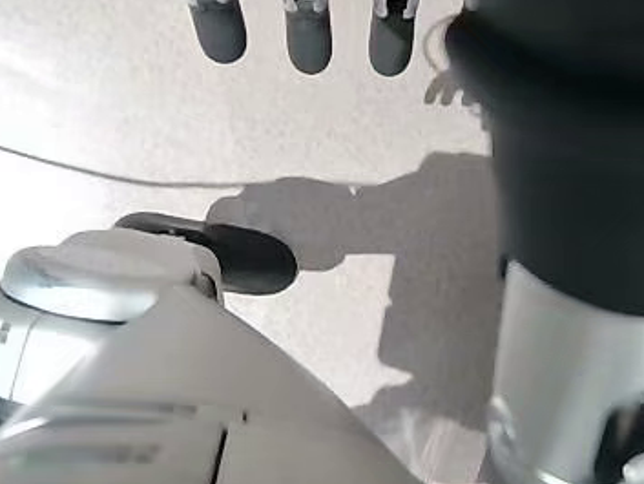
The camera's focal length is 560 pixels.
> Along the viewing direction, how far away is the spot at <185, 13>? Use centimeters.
approximately 58.4 centimeters
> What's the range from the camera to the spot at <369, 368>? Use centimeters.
approximately 65.9 centimeters
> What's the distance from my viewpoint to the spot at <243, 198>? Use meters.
approximately 0.615 meters
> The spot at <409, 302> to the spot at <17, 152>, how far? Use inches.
approximately 17.5 inches
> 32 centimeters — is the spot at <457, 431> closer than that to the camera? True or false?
false
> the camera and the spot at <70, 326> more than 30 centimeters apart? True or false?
false
